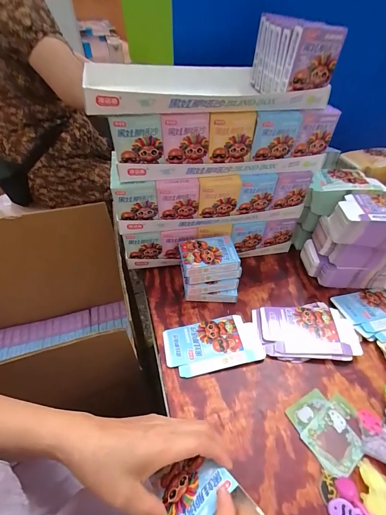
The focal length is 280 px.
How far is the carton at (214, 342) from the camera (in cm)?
44.5
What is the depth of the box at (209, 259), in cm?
47.9
